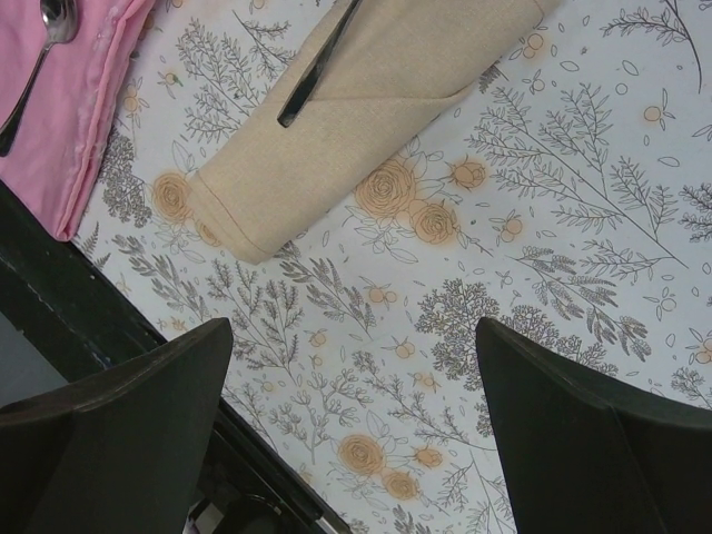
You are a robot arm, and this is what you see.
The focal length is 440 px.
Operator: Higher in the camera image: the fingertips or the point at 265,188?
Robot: The point at 265,188.
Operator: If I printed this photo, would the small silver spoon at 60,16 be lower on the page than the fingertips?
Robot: No.
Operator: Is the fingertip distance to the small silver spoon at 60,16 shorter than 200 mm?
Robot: No.
